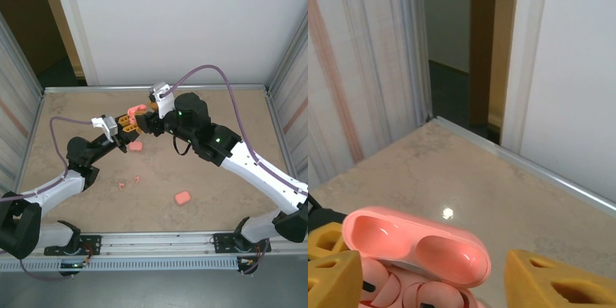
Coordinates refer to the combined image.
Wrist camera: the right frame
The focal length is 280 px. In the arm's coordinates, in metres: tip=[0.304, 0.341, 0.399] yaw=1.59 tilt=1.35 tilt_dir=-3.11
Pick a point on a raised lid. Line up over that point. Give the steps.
Raised lid: pixel (416, 247)
Spot straight below the gripper: (436, 286)
Offset right in the image ≈ -0.008 m
Offset up in the image ≈ 0.014 m
Image right, in the arm's axes = (cos(yaw), sin(yaw)) = (cos(1.59), sin(1.59)) = (-0.019, 1.000)
Image up, in the arm's axes = (-sin(yaw), cos(yaw)) = (-1.000, -0.019)
Move = offset right × image right + offset up × image up = -0.008 × (-0.019, 1.000) + 0.014 × (-1.000, -0.019) = (-0.014, -0.008) m
Goal = tip + move = (0.304, 0.341) + (-0.014, -0.008) = (0.290, 0.333) m
Distance to move = √((-0.014)² + (-0.008)²) = 0.016 m
Lined up before moving (within 0.02 m)? 0.016 < 0.02, so yes
